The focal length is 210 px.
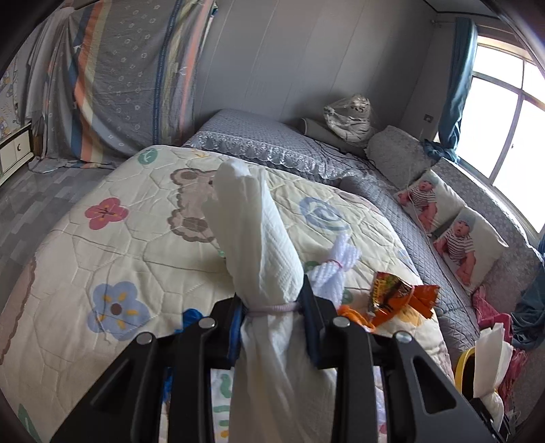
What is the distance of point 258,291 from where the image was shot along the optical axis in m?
0.098

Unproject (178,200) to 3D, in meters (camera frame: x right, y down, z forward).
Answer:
(-0.168, -0.056, 0.344)

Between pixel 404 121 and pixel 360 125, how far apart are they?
0.740 m

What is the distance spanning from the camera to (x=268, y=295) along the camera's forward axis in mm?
97

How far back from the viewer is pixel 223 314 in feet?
0.283

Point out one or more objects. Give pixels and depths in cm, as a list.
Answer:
- orange snack wrapper (395, 296): 27.5 cm
- striped sheet (129, 78): 97.3 cm
- patterned quilt (102, 245): 22.2 cm

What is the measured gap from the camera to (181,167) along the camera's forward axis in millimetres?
428

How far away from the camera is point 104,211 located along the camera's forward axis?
264 millimetres

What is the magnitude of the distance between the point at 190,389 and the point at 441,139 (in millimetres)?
2078

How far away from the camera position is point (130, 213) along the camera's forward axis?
0.282m

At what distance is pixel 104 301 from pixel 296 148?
4.215 feet

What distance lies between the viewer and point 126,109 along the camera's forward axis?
44.37 inches

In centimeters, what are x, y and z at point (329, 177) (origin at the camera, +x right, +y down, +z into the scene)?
(35.5, -34.2, 125.8)

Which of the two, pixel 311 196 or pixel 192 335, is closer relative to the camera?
pixel 192 335

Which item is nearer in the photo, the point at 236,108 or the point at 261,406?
the point at 261,406

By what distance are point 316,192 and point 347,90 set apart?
192.2 cm

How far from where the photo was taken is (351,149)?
179.9 cm
